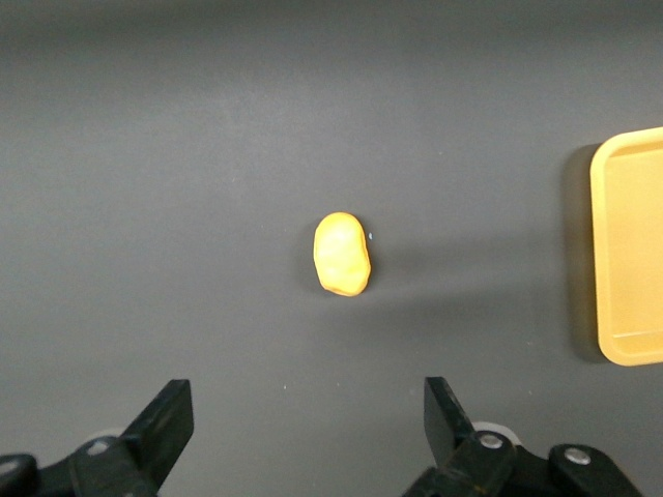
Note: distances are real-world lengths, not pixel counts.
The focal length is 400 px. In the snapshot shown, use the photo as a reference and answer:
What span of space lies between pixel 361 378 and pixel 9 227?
46.1 cm

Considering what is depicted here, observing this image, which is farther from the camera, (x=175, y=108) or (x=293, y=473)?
(x=293, y=473)

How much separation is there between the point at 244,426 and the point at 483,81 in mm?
501

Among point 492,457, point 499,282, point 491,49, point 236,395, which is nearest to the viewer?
point 492,457

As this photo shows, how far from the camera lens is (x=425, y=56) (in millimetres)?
432

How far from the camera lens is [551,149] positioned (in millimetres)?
445

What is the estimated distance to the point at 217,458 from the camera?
0.522 metres

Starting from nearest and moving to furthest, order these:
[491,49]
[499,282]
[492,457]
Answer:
[492,457]
[491,49]
[499,282]

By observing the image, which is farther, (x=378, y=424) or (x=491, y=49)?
(x=378, y=424)

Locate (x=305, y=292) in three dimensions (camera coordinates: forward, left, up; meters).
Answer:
(0.481, 0.035, -0.047)

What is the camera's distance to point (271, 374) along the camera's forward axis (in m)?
0.500

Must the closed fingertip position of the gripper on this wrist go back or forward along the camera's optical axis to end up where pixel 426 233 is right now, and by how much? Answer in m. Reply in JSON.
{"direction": "forward", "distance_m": 0.301}

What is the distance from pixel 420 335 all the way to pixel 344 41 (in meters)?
0.346

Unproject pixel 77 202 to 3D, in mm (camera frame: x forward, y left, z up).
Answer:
(469, 303, 60)

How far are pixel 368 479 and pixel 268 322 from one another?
24.8 cm

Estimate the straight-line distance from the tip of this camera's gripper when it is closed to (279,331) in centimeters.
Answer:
33.3

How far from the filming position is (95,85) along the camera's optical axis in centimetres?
44.6

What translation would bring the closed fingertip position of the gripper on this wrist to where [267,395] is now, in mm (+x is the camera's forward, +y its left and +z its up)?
(341, 74, -117)

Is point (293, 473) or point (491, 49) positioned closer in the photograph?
point (491, 49)

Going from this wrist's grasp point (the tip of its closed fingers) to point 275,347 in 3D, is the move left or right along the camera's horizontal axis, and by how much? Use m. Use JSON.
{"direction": "left", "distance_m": 0.063}

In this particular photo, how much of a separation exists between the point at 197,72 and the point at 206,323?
290mm

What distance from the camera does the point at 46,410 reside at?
51.6 centimetres

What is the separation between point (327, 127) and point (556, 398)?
431 mm

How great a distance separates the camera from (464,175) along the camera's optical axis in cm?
45.3

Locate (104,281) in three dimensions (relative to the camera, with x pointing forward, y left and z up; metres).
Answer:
(0.485, 0.280, -0.034)

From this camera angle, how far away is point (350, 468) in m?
0.519

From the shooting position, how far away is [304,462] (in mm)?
519
